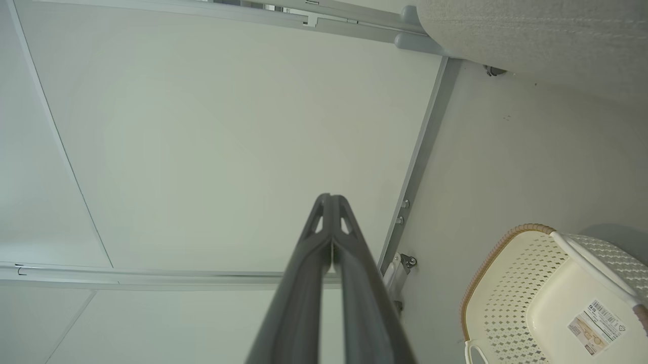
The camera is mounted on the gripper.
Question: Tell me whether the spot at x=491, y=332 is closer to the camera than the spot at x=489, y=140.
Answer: yes

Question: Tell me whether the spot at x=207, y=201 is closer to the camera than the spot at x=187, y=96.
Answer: no

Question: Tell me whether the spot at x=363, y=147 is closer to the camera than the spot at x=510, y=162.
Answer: no

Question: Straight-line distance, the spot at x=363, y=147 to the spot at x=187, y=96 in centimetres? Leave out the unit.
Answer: 57.6

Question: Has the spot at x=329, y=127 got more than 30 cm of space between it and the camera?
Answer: yes

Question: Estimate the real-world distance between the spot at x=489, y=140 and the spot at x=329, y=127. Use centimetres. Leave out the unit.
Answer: 45.4

